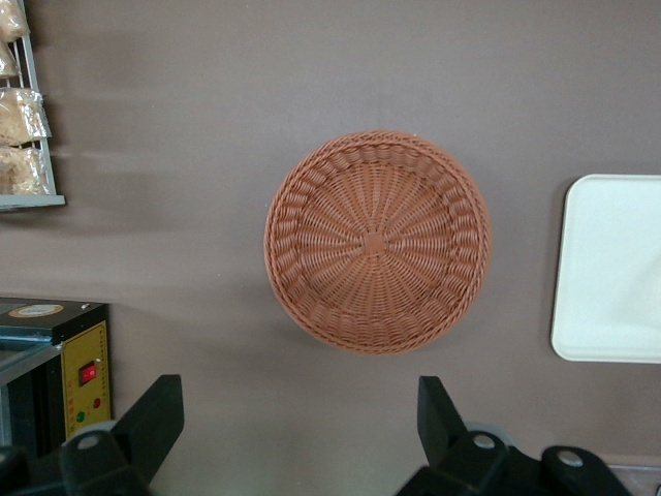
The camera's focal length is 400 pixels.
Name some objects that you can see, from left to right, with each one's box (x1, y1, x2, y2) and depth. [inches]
plastic-wrapped bread: [0, 147, 54, 194]; 21.2 in
black and yellow machine: [0, 298, 113, 458]; 19.5 in
gray wire rack: [0, 0, 65, 211]; 21.5 in
brown wicker basket: [264, 130, 491, 354]; 22.0 in
white plastic tray: [552, 175, 661, 363]; 22.5 in

